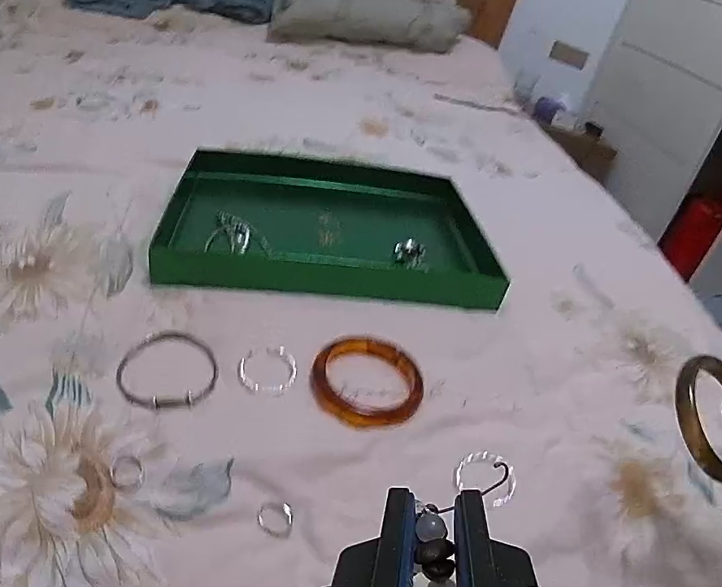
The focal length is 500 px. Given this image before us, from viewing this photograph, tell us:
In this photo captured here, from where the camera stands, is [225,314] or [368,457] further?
[225,314]

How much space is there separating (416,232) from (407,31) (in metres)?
0.996

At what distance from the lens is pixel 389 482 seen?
0.909 feet

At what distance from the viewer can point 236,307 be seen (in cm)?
37.4

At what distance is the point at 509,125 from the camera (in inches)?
41.34

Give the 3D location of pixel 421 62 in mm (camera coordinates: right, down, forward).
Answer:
(146, -649, 1285)

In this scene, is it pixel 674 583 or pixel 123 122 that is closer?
pixel 674 583

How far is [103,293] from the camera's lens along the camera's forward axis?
35.4 cm

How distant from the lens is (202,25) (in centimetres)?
125.8

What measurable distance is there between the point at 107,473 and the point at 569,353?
0.370 metres

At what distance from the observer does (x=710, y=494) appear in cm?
29.7

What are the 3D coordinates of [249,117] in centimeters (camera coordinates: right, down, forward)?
(-17.5, -27.0, 72.2)

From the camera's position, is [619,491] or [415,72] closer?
[619,491]

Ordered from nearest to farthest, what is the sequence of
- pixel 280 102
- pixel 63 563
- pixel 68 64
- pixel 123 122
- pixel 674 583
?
pixel 63 563
pixel 674 583
pixel 123 122
pixel 280 102
pixel 68 64

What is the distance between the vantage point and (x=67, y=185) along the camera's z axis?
1.544 ft

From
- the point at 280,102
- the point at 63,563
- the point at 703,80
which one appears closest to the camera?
the point at 63,563

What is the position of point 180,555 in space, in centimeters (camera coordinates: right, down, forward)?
(-9.6, 12.6, 21.6)

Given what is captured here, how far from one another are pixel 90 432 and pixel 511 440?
0.898 feet

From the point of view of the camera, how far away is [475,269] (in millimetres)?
484

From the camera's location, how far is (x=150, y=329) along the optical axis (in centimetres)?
33.8

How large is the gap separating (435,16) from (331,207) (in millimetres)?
1045

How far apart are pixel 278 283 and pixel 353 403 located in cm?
12.4

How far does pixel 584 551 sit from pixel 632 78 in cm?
191.9
